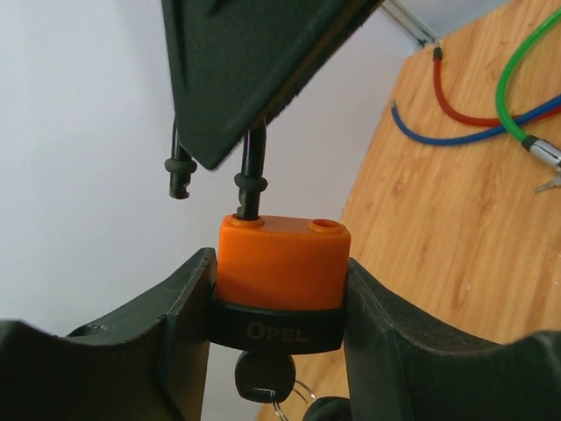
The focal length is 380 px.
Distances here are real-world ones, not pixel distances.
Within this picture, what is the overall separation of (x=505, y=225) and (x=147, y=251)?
1.765 feet

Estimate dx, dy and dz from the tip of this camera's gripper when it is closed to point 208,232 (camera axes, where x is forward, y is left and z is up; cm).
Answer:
(54.1, 13.2, -2.1)

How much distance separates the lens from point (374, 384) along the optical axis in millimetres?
94

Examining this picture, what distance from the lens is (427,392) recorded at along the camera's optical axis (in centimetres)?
6.5

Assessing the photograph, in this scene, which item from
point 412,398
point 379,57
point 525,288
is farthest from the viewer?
point 379,57

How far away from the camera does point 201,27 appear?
0.287 feet

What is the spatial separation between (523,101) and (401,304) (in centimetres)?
55.7

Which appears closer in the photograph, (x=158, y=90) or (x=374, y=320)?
(x=374, y=320)

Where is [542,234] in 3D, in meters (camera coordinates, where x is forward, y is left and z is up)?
(0.409, -0.289, -0.027)

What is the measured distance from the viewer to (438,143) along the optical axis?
2.065ft

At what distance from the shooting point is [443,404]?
0.06 m

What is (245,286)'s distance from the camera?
4.61 inches

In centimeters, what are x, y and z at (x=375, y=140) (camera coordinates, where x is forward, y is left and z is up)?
(82.1, -20.7, 15.1)

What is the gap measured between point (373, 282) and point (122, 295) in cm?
60.2

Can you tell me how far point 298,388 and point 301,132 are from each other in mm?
482

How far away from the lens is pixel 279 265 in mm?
115

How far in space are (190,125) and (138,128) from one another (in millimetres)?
597

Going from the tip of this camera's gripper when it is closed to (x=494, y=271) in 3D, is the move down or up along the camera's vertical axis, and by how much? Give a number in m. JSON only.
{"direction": "down", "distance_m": 0.051}

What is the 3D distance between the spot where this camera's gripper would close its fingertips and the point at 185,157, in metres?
0.06

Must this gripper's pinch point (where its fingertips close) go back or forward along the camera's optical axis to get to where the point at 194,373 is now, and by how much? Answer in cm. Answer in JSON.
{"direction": "back", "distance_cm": 4.2}

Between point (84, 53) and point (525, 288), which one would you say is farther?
point (84, 53)

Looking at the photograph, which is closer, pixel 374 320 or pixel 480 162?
pixel 374 320

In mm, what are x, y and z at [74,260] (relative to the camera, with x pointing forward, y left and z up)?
(599, 325, -78)

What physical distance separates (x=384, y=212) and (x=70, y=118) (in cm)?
54.3

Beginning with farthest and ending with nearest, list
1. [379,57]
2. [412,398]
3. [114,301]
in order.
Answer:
[379,57]
[114,301]
[412,398]

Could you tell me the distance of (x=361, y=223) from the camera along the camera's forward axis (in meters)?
0.72

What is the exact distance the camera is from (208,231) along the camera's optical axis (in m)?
0.69
